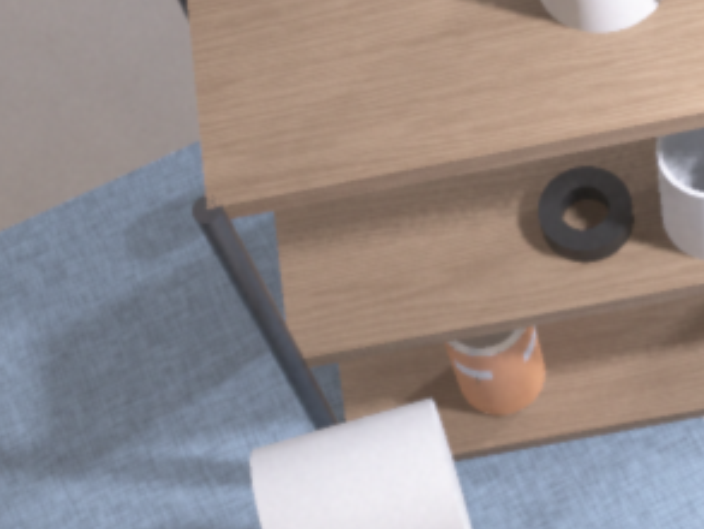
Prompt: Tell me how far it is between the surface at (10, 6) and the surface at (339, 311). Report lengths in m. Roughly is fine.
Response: 0.7

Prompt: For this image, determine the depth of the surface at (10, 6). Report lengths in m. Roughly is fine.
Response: 1.9

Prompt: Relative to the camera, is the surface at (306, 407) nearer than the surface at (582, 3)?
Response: no

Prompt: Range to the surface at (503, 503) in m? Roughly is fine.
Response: 1.5

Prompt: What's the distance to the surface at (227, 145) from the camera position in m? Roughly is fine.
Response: 1.1

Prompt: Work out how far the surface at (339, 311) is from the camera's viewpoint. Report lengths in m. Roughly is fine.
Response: 1.3

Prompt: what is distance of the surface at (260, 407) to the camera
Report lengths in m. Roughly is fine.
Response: 1.5

